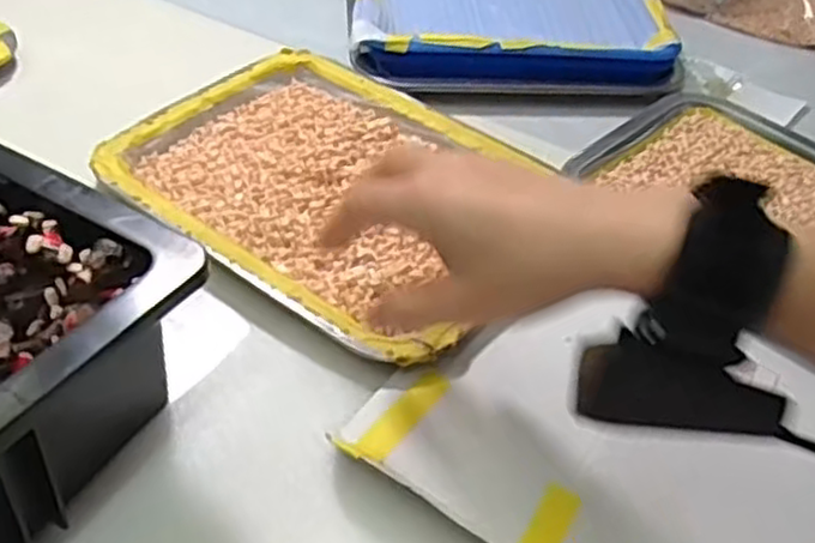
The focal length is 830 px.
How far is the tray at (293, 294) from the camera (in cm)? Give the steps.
Edge pixels: (92, 150), (463, 334)
Physical size: about 25.5 cm
Size in pixels = sqrt((463 - 92)^2 + (334 - 150)^2) = 414 px
Depth = focal length * physical size / size in pixels = 830 * 25.5 / 414 = 51.1 cm
